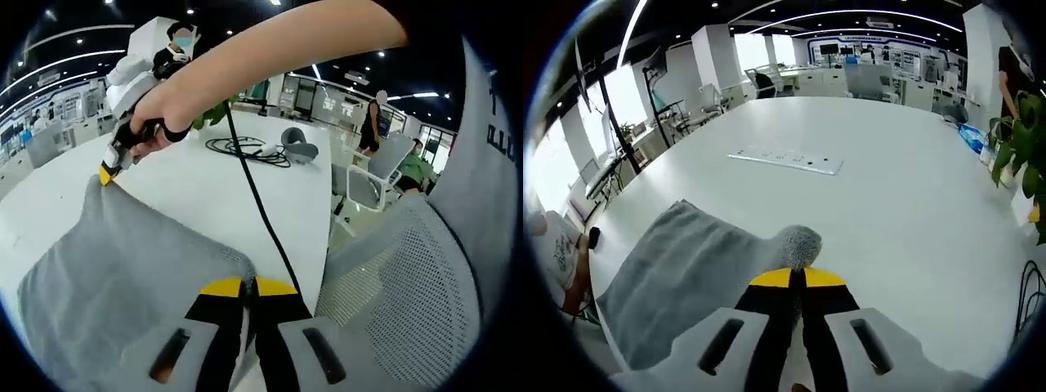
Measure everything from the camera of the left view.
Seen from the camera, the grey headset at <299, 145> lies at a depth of 53.9cm.
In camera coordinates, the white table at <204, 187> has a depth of 37.0cm.
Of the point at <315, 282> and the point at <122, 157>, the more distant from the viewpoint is the point at <315, 282>.
